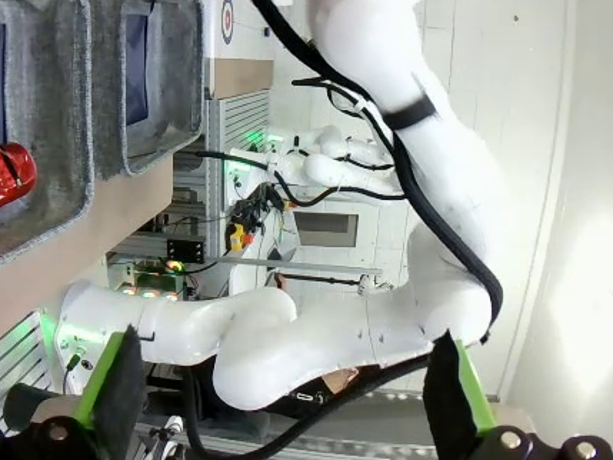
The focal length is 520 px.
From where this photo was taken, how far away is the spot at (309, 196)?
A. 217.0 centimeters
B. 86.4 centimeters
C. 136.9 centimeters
A. 217.0 centimeters
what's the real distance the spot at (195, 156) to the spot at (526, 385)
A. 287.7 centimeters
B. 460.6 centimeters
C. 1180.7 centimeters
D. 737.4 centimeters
A. 287.7 centimeters
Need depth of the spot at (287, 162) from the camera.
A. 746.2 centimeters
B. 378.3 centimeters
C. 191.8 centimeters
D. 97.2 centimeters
C. 191.8 centimeters
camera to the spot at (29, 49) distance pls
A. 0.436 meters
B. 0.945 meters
A. 0.436 meters
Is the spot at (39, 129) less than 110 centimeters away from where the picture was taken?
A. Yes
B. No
A. Yes
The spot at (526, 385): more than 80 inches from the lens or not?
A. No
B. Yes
B. Yes
